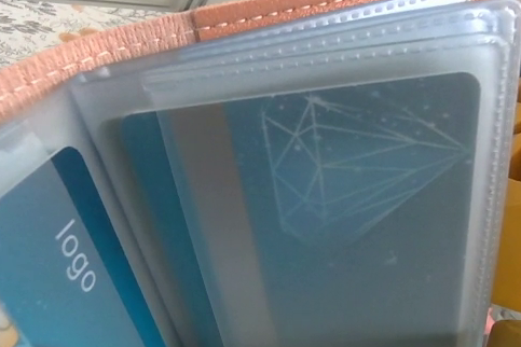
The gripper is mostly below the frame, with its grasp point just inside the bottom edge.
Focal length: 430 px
Operator: Determine whether the line drawing seen at (361, 208) is positioned to the right of the gripper in the frame. Format: JSON
Robot: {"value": true}
Operator: To aim at the line drawing seen at (361, 208), must I shift up or down in what my camera sees? Format: JSON
Robot: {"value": "up"}
